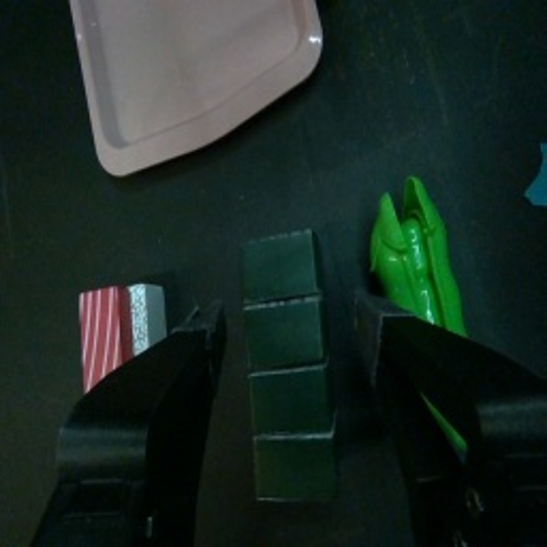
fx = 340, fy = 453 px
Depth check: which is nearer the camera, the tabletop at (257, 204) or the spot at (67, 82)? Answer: Out of the tabletop at (257, 204) and the spot at (67, 82), closest to the camera is the tabletop at (257, 204).
